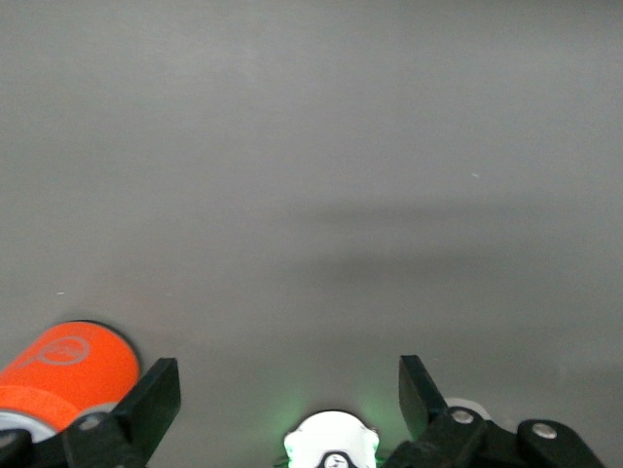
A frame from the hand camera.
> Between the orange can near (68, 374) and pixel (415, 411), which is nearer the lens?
I'd say pixel (415, 411).
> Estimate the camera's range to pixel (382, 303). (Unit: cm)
Its depth is about 67.2 cm.
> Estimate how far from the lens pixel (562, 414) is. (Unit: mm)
769 mm, roughly.
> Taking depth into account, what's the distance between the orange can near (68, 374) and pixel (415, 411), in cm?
Approximately 58.3 cm.
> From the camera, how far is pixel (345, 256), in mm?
641 mm or so.
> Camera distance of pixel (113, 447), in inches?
I'd say 3.6 in.
